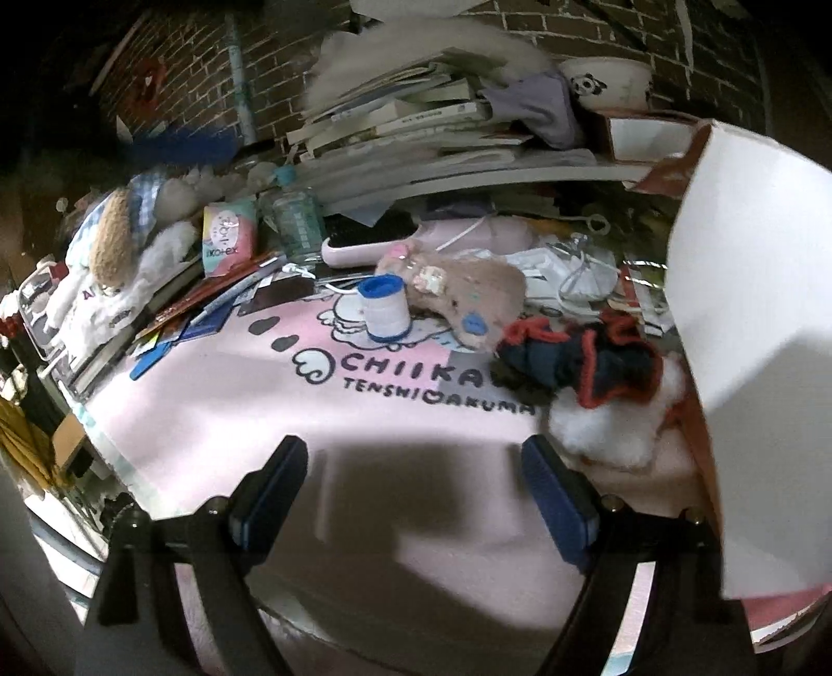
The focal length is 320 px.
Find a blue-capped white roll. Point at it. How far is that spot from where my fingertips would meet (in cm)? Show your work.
Where the fingertips would meet: pixel (418, 440), depth ≈ 12.9 cm
Blue-capped white roll: pixel (384, 308), depth ≈ 18.7 cm
Forward = object depth - fingertip depth = 18.7 - 12.9 = 5.8 cm
Right of the fingertips ≈ -2.0 cm
Down from the fingertips ≈ -6.3 cm
Distance = √(forward² + right² + down²) = √(5.8² + (-2.0)² + (-6.3)²) = 8.8 cm
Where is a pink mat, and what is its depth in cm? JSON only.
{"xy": [250, 406], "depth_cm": 17.5}
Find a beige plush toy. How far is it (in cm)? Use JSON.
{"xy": [468, 297], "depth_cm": 18.1}
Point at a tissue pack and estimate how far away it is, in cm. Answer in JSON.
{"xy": [229, 239], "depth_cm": 30.9}
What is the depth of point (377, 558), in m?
0.102
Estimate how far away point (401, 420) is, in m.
0.154
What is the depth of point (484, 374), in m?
0.171
